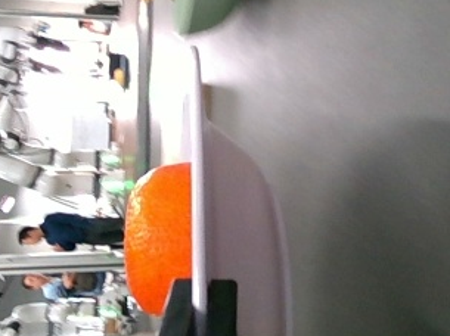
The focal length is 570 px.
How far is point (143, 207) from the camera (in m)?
0.227
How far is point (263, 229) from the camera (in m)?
0.194
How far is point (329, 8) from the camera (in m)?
0.321
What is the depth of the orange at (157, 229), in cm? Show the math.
True size ≈ 5.9 cm
Edge pixels: (157, 167), (157, 314)
Size in the image = 314 − 167 = 147 px
Distance = focal length × true size ÷ size in the image = 570 × 5.9 ÷ 147 = 22.9 cm
